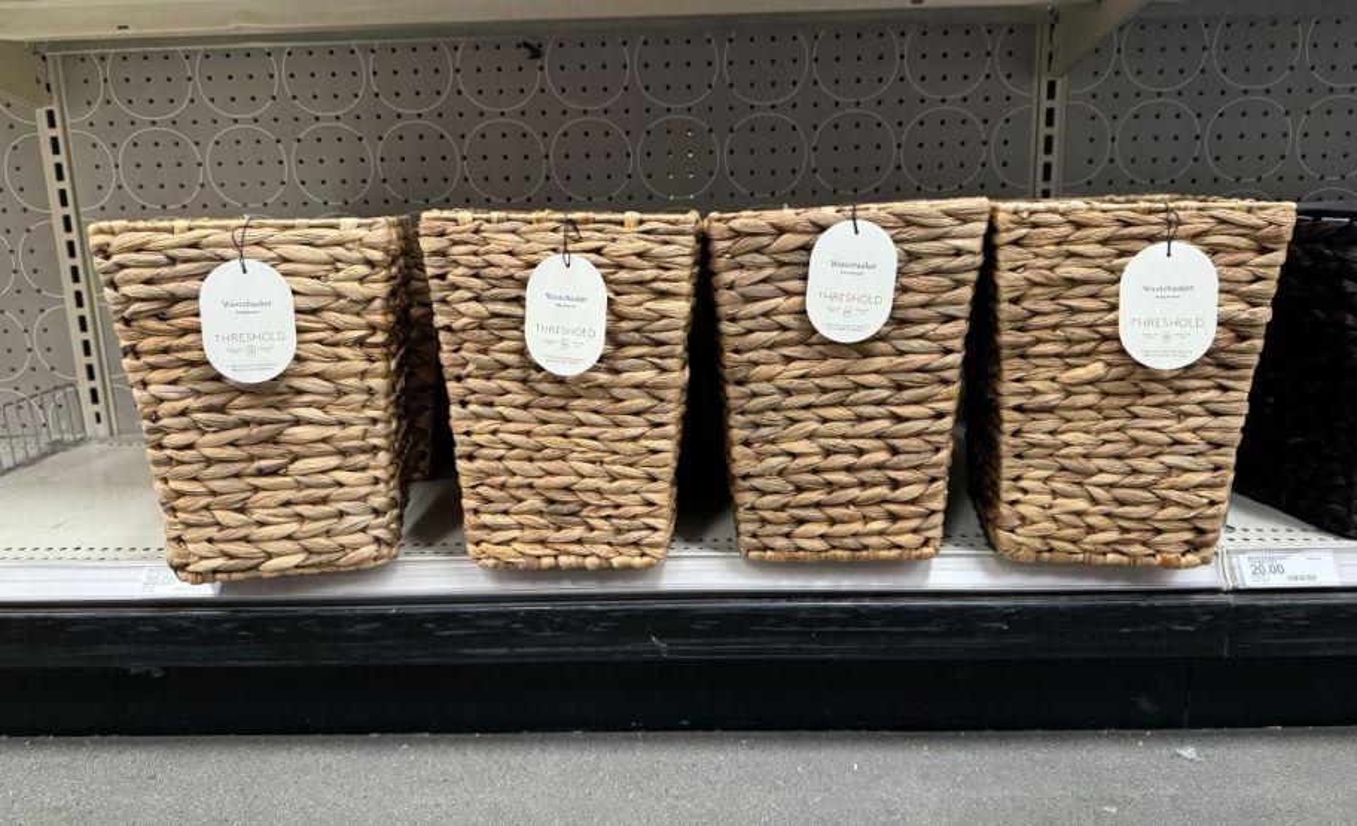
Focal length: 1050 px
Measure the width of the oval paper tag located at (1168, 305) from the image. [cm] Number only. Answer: 7.5
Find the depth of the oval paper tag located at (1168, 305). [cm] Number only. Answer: 81.6
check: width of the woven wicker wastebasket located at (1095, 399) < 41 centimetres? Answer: Yep
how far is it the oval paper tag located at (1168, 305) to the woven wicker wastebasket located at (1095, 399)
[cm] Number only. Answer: 9.1
